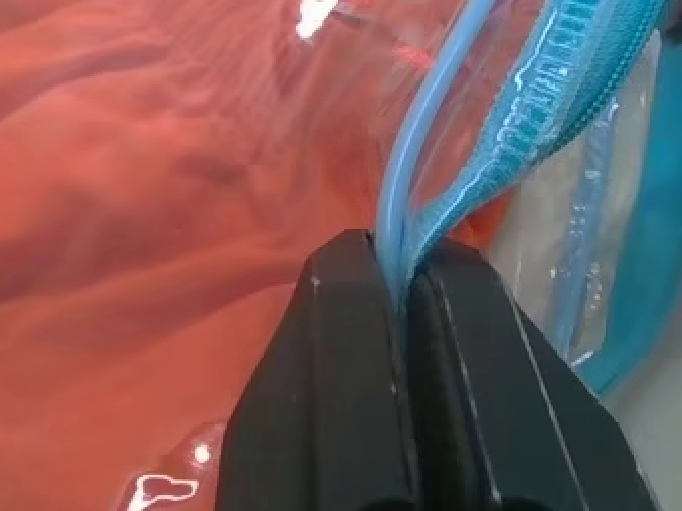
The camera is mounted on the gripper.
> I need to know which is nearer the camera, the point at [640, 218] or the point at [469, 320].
point at [469, 320]
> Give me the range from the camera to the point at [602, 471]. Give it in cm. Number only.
6
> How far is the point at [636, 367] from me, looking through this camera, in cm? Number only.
15
